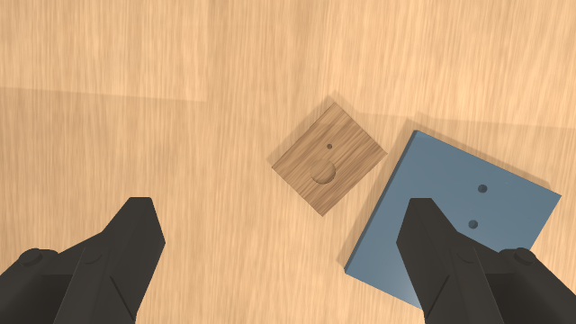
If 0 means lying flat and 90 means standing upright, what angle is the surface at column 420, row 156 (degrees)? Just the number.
0
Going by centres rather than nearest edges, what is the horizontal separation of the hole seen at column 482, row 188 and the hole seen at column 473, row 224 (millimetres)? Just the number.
40
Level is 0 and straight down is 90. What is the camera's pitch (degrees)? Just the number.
83
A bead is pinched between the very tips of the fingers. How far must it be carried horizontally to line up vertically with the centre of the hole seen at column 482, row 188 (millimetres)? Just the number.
193
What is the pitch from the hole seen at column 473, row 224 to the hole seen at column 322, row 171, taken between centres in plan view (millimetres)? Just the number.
170
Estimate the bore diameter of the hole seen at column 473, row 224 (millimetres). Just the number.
10
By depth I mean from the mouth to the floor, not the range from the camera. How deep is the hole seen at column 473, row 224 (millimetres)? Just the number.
7
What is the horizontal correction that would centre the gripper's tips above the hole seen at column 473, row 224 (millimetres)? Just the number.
196
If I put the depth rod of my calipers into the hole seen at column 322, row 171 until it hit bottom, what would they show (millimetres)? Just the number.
5
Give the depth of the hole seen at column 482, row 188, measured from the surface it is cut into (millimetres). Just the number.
10
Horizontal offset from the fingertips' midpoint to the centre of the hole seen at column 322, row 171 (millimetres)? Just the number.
27
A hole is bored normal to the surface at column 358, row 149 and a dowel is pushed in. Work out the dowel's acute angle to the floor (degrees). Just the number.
90
